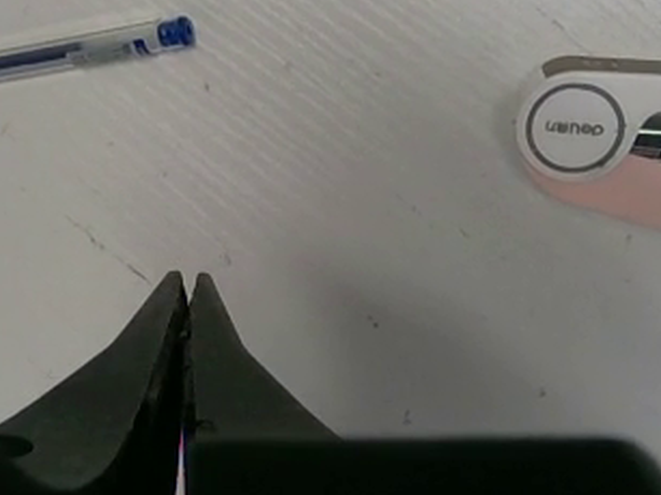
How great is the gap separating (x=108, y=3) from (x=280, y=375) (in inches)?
4.85

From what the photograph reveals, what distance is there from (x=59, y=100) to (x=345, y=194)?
9.2 centimetres

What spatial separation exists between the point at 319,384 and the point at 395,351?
0.026 m

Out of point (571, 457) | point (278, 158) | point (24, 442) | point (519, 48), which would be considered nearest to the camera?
point (571, 457)

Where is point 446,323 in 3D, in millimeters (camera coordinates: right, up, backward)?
(32, -21, -247)

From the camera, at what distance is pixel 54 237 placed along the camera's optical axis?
26.3 centimetres

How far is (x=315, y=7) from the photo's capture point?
0.226 m

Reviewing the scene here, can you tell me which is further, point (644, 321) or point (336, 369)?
point (336, 369)

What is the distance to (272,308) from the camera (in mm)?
256

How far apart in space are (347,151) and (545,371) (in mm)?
82

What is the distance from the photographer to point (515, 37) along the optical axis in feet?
0.721

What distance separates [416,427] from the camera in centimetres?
25.9

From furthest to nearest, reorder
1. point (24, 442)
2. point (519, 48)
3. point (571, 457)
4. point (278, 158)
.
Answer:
point (278, 158) > point (519, 48) > point (24, 442) > point (571, 457)

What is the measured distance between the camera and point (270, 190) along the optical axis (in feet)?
0.802

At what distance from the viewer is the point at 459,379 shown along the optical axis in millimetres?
252

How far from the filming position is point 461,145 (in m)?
0.231

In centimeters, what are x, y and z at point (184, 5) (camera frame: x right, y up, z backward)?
(-4.1, 6.9, -23.2)

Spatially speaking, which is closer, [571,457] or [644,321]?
[571,457]

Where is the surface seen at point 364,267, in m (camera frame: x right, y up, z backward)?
(0.009, -0.006, -0.247)

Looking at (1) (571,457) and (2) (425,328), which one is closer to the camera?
(1) (571,457)

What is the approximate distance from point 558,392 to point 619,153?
0.078 metres

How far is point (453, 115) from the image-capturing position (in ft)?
0.750

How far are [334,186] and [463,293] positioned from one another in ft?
0.154
